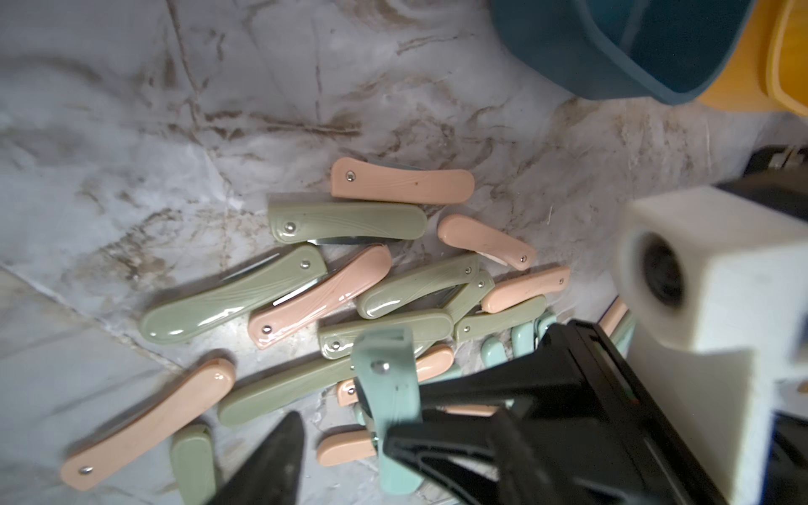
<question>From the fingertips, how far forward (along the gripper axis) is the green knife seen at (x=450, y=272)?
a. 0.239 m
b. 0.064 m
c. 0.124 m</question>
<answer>c</answer>
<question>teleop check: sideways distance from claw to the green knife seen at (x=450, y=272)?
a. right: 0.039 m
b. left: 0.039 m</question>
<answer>a</answer>
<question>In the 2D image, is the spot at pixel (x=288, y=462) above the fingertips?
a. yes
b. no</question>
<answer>b</answer>
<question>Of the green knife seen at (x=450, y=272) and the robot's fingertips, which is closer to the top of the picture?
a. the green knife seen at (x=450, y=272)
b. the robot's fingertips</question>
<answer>a</answer>
